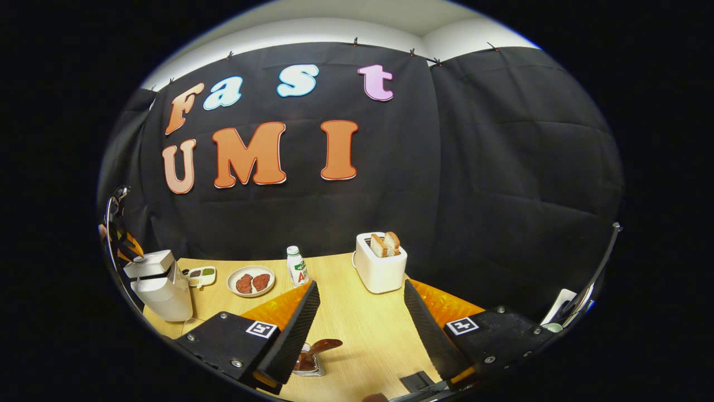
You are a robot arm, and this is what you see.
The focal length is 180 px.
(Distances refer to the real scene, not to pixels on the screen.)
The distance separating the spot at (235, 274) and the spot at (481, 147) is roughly 1244 millimeters.
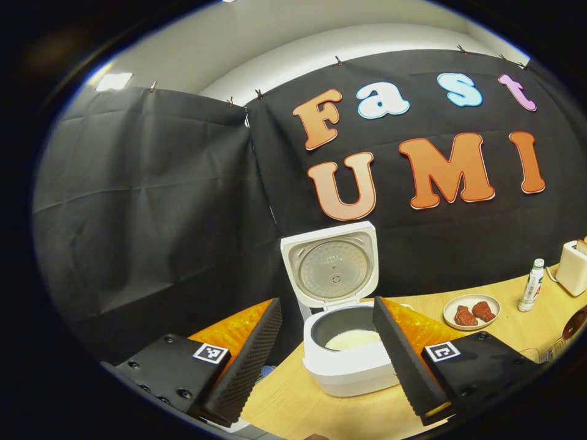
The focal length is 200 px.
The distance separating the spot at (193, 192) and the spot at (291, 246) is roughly 530 millimeters.
